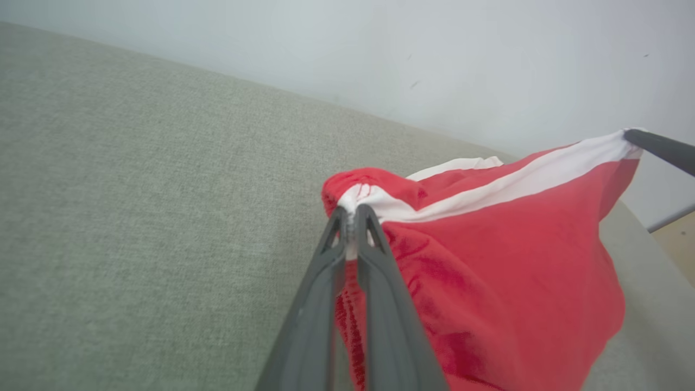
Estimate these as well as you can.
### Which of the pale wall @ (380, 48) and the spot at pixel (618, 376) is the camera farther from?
the pale wall @ (380, 48)

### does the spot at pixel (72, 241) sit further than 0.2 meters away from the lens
no

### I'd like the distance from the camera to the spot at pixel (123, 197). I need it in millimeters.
~143 millimeters

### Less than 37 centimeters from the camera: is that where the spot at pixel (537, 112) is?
no

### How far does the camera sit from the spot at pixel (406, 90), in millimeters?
~446 millimeters

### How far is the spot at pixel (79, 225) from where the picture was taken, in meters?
~0.127 meters

